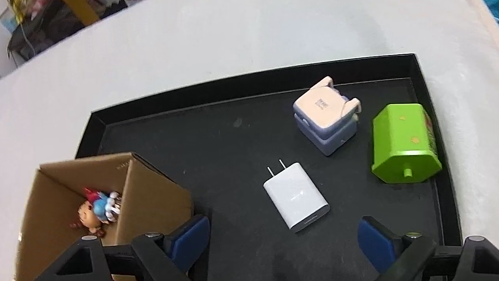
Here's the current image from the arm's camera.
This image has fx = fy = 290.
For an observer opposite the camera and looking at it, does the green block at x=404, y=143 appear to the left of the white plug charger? yes
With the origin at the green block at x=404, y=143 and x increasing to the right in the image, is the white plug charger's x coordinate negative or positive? negative
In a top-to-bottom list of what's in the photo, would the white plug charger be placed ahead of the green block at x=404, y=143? no
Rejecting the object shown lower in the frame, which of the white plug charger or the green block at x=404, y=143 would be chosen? the green block
